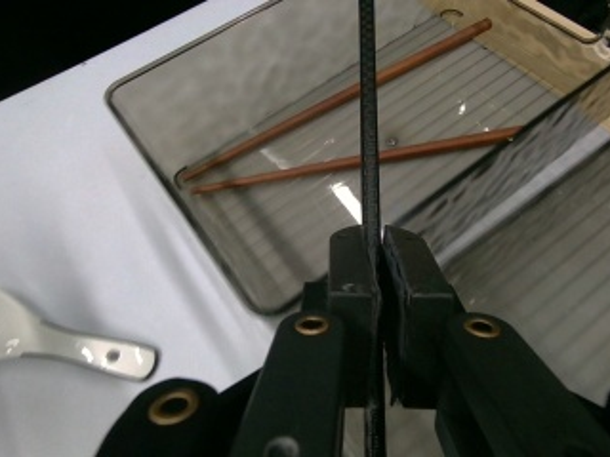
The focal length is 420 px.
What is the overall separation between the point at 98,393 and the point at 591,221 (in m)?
0.28

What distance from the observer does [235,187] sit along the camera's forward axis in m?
0.27

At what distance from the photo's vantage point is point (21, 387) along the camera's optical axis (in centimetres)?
23.1

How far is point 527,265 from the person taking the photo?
215 mm

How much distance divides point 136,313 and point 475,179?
0.19 metres

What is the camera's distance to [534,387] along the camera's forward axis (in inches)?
2.10

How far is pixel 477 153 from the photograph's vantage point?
255 mm

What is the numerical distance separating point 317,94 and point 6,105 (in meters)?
0.25

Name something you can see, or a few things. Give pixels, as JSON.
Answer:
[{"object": "black chopstick", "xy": [366, 122]}]

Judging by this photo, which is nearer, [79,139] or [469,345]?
[469,345]

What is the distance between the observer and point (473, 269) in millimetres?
219

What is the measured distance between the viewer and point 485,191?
19.4 cm

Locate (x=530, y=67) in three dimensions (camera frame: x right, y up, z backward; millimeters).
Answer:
(159, 113, -280)

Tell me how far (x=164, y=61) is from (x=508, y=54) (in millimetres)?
233

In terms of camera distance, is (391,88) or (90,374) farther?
(391,88)

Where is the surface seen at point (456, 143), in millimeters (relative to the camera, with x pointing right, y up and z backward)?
(95, 53, -253)

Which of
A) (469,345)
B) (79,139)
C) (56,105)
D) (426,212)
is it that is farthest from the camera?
(56,105)

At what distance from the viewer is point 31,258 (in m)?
0.27
